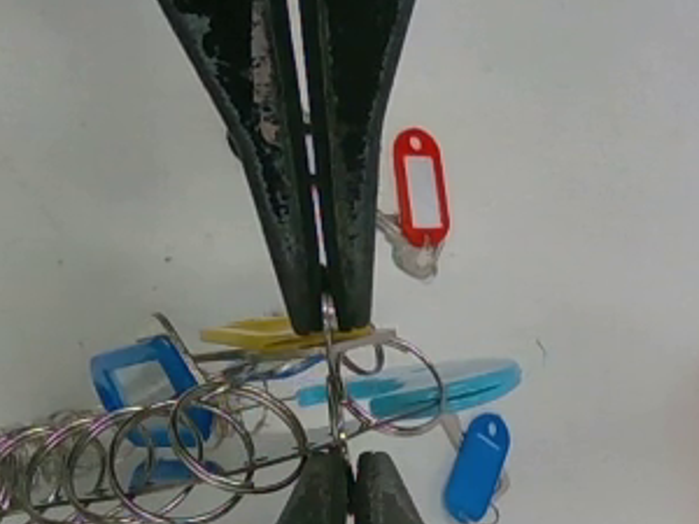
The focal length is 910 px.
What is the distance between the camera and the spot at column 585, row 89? 17.0 in or so.
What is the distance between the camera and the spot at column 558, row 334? 15.8 in or so.
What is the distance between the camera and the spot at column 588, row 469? 15.8 in or so.
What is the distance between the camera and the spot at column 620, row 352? 16.6 in or so.
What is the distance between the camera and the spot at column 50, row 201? 11.8 in or so.
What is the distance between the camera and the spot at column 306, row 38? 4.4 in or so.
